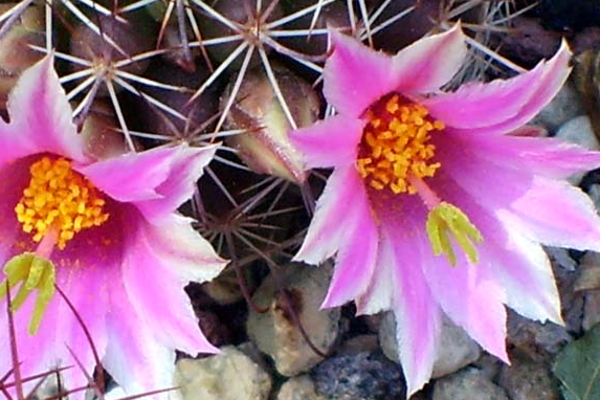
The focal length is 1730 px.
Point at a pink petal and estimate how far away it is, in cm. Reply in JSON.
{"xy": [412, 305], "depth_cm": 14.7}
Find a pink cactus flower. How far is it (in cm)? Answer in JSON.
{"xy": [40, 222], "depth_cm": 14.4}
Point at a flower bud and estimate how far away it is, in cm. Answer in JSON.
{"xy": [270, 123], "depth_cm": 13.9}
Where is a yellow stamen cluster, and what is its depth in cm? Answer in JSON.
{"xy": [397, 146], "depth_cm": 14.2}
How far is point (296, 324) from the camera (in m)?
0.165
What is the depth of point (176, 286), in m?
0.142
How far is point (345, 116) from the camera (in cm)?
13.4
